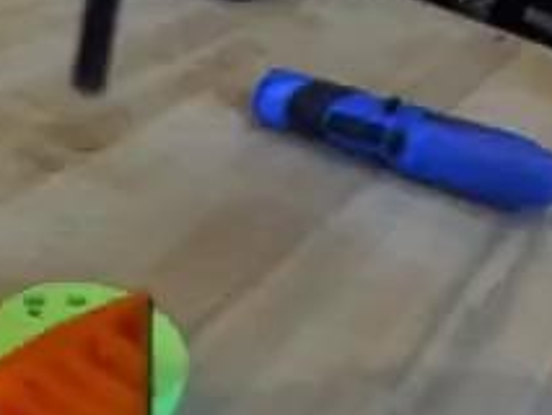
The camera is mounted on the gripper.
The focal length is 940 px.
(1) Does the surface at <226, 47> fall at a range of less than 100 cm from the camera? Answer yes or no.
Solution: Yes.
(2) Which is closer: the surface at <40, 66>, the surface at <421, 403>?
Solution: The surface at <421, 403>.
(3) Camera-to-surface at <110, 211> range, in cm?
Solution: Around 52.6 cm.
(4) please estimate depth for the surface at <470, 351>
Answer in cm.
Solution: Around 50.2 cm.
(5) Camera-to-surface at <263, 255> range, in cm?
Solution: Around 52.9 cm.
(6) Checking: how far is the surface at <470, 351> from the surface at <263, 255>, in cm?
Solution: Around 12.0 cm.
